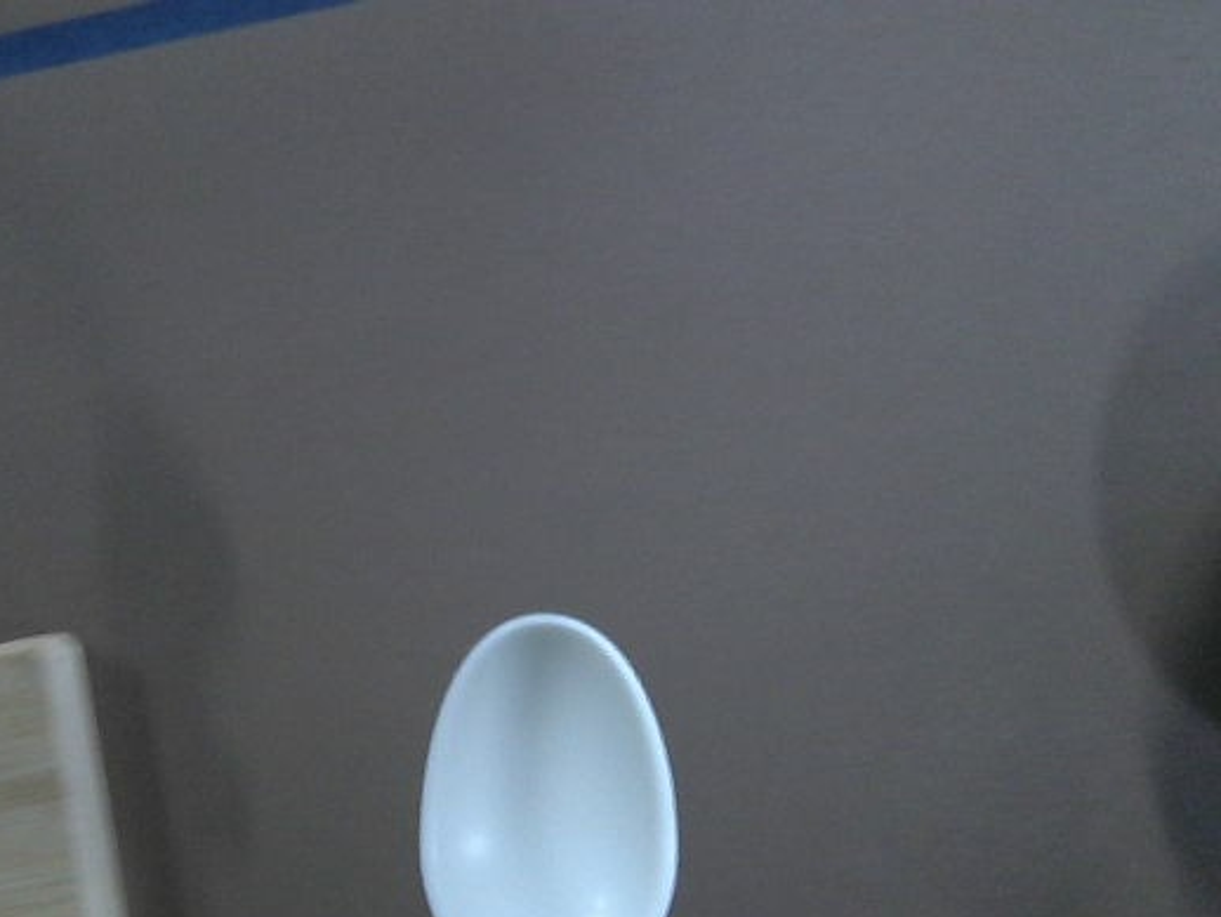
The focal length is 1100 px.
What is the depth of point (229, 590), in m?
0.255
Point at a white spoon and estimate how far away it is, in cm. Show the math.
Location: (548, 807)
Edge pixels: (423, 872), (675, 872)
Span in pixels = 675 - 423 = 252 px
Actual span ≈ 3.6 cm
Depth = focal length × actual span / span in pixels = 1100 × 3.6 / 252 = 15.7 cm
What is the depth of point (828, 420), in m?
0.263
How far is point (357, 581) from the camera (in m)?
0.257
